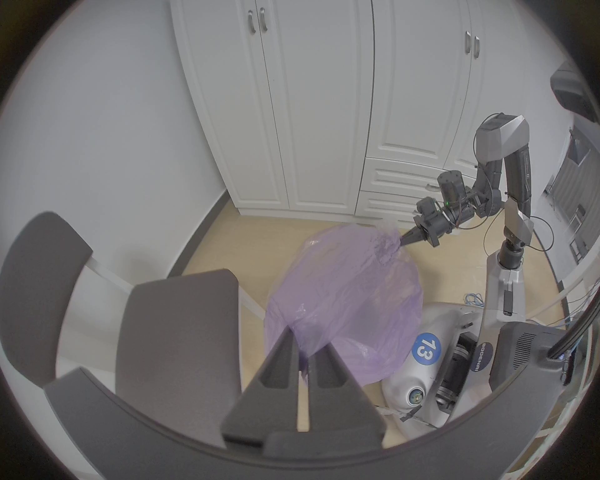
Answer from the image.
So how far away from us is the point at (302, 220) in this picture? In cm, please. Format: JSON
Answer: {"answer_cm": 106.5}
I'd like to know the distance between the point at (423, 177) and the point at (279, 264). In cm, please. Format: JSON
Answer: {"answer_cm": 86.4}
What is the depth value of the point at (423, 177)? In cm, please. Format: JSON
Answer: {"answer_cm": 64.0}
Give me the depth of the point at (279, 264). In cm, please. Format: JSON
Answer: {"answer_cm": 86.3}
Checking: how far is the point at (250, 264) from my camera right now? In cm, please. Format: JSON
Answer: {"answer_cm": 88.0}
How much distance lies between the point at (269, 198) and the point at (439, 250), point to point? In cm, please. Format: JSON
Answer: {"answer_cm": 111.3}
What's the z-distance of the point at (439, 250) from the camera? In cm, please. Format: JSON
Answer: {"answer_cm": 81.4}
